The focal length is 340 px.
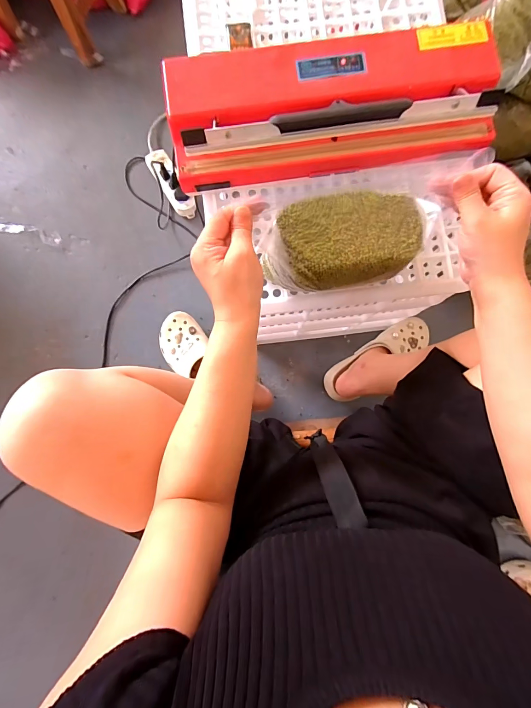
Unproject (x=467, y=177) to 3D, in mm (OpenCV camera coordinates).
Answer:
(199, -173, 331)

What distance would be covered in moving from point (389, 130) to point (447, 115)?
6.9cm

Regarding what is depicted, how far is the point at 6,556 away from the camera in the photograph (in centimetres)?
81.7

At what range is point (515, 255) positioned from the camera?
0.32 metres

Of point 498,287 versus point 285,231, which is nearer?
point 498,287

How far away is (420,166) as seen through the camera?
49.4 cm

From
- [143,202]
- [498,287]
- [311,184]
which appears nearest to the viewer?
[498,287]

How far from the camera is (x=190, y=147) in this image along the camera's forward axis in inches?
16.70

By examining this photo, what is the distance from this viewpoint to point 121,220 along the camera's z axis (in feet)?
2.71

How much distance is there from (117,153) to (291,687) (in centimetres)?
103.0

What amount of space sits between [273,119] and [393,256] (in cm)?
22.4

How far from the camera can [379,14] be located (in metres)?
0.54

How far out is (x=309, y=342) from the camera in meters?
0.80

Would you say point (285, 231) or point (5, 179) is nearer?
point (285, 231)

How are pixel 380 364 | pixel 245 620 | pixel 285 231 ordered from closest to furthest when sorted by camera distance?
1. pixel 245 620
2. pixel 285 231
3. pixel 380 364

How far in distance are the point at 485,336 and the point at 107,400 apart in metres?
0.41

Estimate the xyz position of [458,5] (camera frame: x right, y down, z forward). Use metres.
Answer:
(0.377, -0.682, 0.660)

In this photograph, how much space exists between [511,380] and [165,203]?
801 millimetres

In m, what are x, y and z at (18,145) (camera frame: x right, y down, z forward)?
(-0.630, -0.532, 0.859)

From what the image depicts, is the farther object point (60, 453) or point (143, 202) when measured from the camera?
point (143, 202)

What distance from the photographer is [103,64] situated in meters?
0.89

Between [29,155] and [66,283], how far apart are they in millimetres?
346

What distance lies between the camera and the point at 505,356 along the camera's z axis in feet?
1.10
